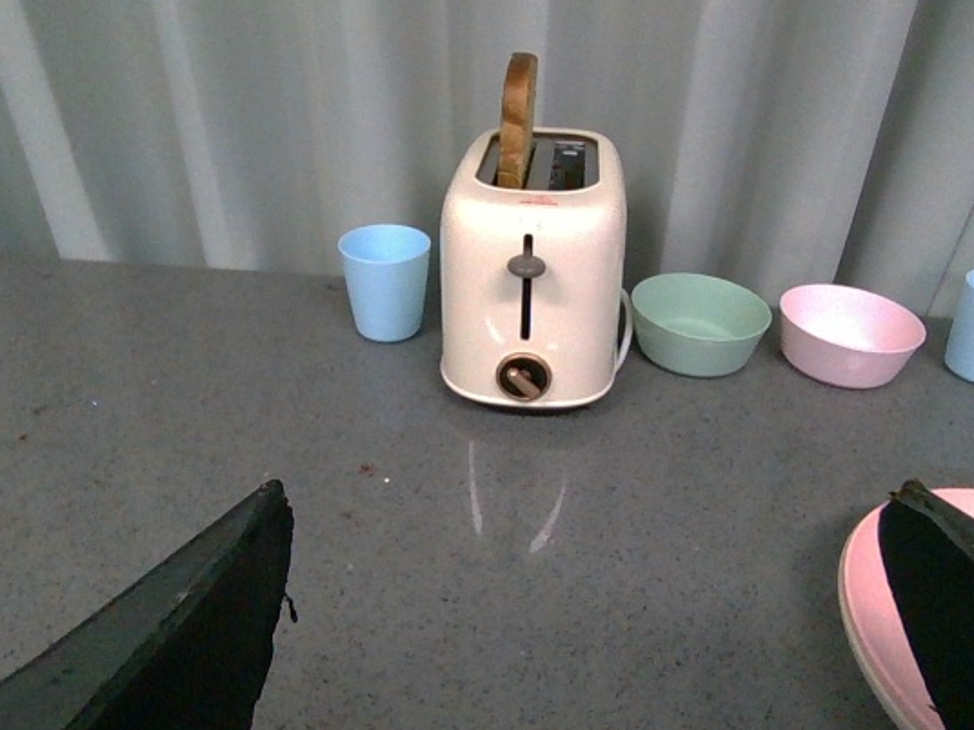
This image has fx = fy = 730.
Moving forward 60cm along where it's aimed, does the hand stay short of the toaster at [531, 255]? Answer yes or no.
No.
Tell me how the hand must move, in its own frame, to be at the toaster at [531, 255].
Right: 0.1cm / down: 10.7cm / forward: 35.6cm.
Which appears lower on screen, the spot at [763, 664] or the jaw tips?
The spot at [763, 664].
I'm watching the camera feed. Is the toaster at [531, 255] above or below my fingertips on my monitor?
Above.
